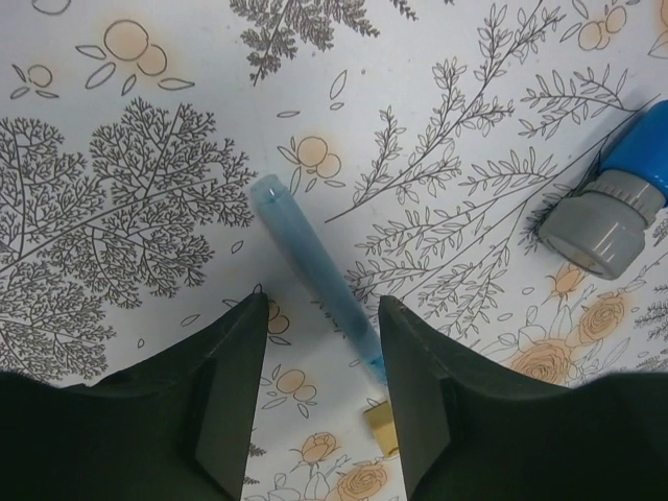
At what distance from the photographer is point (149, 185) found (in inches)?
4.94

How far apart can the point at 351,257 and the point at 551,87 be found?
94mm

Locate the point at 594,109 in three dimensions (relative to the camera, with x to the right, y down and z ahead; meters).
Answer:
(0.101, -0.055, 0.153)

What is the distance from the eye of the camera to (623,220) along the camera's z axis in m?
0.143

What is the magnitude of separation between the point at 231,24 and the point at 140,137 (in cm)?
4.1

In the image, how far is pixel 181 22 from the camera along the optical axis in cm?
11.0

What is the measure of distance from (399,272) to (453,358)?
2.97 inches

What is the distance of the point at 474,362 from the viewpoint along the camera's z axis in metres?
0.085

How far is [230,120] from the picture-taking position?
124 millimetres

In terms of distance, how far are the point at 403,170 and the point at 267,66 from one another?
0.186ft

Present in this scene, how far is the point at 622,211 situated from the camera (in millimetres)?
144

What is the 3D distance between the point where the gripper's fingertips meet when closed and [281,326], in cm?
2.1

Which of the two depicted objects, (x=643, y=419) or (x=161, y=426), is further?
(x=161, y=426)

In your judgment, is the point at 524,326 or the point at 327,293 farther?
the point at 524,326

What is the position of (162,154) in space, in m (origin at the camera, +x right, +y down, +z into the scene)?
(-0.049, -0.030, 0.123)

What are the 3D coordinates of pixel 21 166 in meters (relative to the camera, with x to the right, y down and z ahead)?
(-0.087, -0.025, 0.115)

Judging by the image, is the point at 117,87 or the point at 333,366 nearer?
the point at 117,87

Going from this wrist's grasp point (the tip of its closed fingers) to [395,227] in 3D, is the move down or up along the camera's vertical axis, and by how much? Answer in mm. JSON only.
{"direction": "up", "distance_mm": 28}

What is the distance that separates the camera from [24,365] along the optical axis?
140 mm

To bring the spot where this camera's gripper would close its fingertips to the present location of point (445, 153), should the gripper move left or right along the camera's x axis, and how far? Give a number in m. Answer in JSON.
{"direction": "right", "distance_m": 0.044}

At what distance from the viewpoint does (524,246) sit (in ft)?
0.563

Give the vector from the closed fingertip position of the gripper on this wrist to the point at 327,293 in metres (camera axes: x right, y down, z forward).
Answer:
(0.002, -0.003, 0.004)

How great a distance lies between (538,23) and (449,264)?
89 mm

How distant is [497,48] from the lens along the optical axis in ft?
0.441

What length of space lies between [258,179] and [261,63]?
3.5 centimetres

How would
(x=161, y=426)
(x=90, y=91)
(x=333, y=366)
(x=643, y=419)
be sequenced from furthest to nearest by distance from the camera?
(x=333, y=366) → (x=90, y=91) → (x=161, y=426) → (x=643, y=419)

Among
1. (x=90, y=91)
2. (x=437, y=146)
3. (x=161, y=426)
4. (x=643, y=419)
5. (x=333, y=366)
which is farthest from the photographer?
(x=333, y=366)
